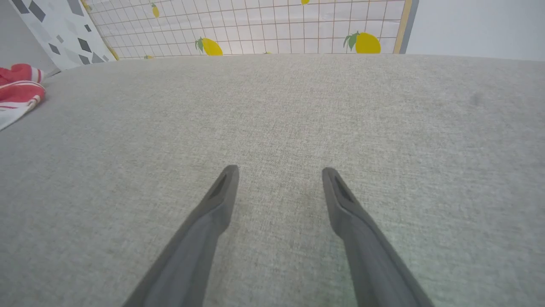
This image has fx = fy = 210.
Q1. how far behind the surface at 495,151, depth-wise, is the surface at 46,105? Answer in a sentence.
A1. That's about 13.2 centimeters.

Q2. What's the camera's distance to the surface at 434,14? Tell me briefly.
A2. 71.6 centimeters from the camera.

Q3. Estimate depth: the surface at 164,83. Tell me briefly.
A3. 24.9 centimeters from the camera.

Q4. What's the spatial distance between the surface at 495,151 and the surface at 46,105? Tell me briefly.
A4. ~44.2 centimeters

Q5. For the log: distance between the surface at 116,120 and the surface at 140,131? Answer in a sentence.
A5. It's about 4.2 centimeters.

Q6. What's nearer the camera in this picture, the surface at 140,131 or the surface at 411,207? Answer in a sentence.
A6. The surface at 411,207 is closest.

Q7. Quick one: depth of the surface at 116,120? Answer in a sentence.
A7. I'd say 19.3 centimeters.

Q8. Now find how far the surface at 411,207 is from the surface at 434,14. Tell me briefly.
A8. Looks like 94.7 centimeters.

